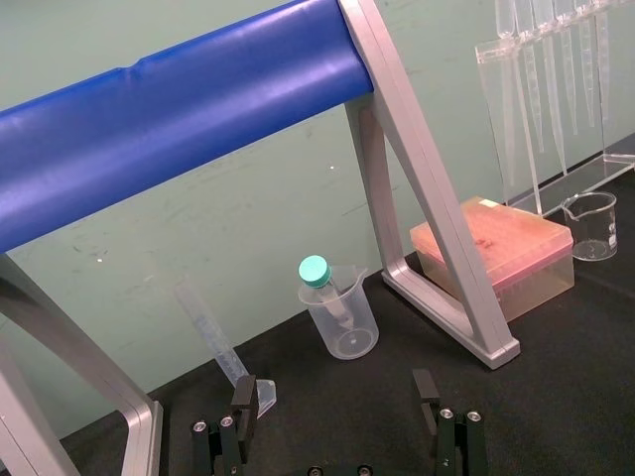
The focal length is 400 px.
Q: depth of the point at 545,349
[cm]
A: 26 centimeters.
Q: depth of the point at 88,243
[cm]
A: 62 centimeters.
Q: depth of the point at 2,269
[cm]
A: 28 centimeters.
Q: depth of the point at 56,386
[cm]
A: 68 centimeters.
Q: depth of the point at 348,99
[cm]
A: 25 centimeters.
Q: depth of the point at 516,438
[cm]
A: 22 centimeters.
